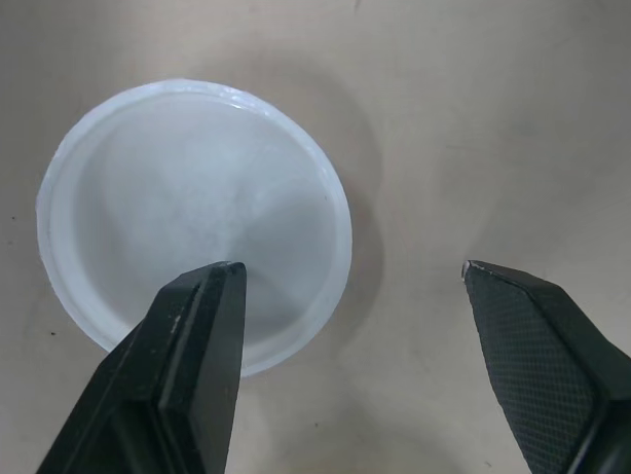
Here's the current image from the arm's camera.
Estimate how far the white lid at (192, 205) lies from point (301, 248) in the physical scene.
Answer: 0.030 m
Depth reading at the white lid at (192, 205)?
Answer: 0.101 m
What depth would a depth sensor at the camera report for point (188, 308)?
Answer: 0.068 m
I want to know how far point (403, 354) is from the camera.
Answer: 0.111 m
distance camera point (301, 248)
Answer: 0.105 m
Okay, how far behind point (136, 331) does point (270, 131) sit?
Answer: 0.024 m
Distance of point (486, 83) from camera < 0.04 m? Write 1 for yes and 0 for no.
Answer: 0
